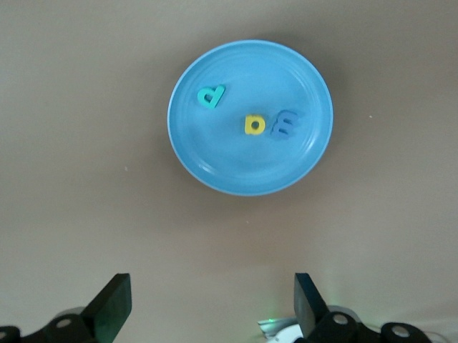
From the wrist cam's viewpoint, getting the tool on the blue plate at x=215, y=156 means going up.
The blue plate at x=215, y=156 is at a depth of 370 mm.
